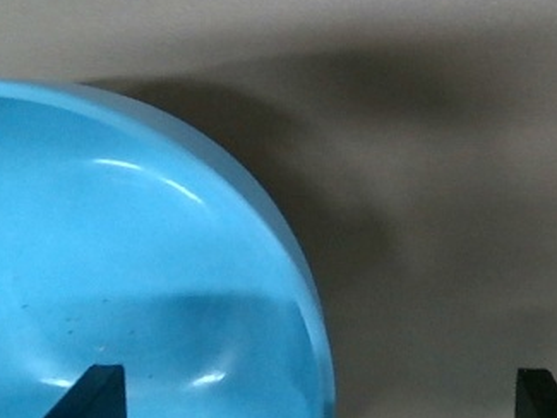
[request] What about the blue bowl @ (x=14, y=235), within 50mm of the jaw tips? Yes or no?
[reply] no
